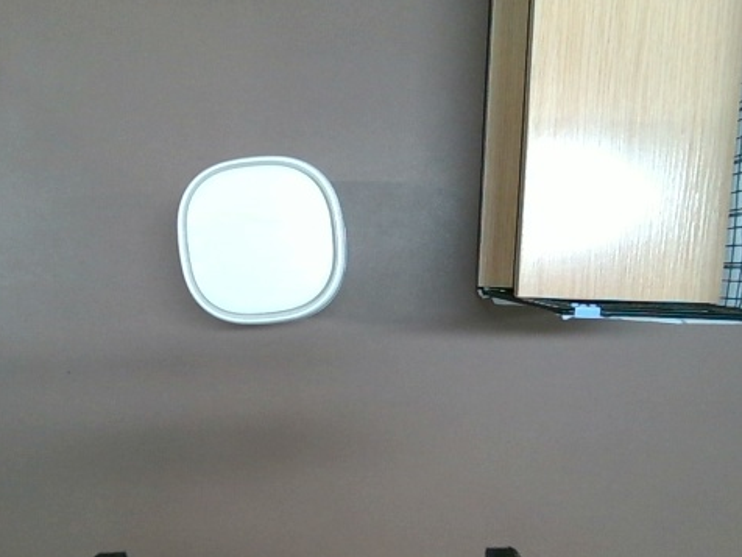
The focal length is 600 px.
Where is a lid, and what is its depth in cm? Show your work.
Pixel: (259, 219)
Edge pixels: (180, 250), (344, 229)
Apparent size = sqrt((344 - 180)^2 + (250 - 229)^2) = 165 px
Physical size ≈ 13.1 cm
Depth = focal length * physical size / apparent size = 600 * 13.1 / 165 = 47.6 cm
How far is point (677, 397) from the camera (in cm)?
62.4
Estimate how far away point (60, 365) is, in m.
0.63
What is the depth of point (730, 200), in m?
0.44
